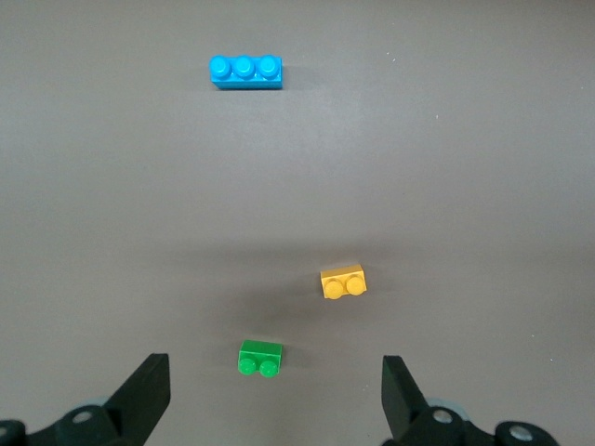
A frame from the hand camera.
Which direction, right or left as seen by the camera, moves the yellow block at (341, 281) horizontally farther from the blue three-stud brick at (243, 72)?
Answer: right
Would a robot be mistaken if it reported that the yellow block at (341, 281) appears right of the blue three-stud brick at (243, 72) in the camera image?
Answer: no
